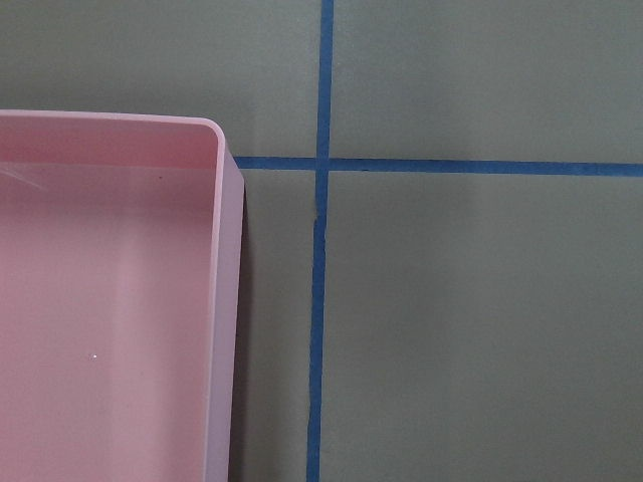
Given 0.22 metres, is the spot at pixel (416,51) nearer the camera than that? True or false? False
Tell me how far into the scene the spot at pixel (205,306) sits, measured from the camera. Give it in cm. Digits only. 37.4
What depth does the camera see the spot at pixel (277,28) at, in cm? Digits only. 39.0
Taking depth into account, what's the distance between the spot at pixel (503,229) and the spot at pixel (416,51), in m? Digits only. 0.163
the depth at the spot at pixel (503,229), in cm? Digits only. 37.4
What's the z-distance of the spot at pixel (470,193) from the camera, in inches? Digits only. 14.8
